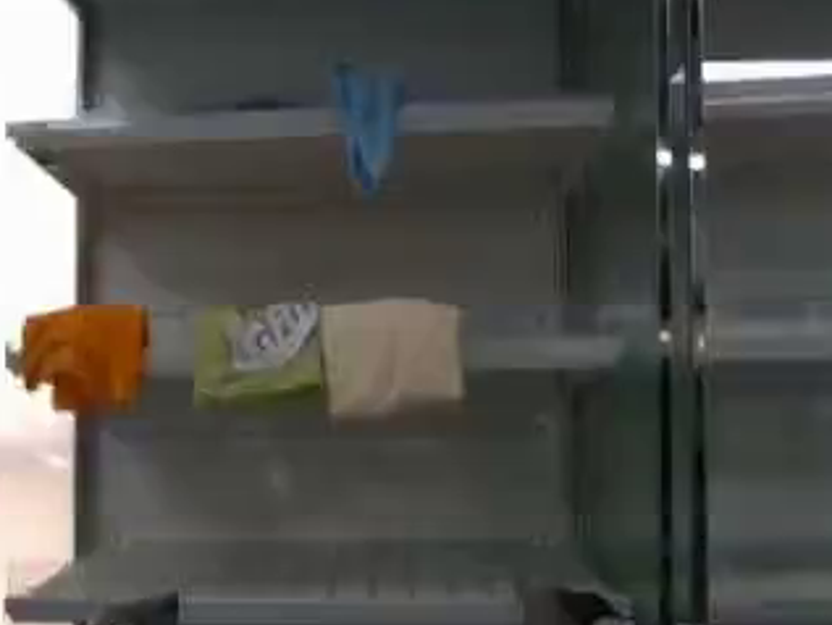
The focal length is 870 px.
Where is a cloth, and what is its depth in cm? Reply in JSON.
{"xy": [392, 337], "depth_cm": 122.9}
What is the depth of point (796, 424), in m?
1.515
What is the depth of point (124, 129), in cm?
127.7
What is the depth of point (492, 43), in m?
1.605
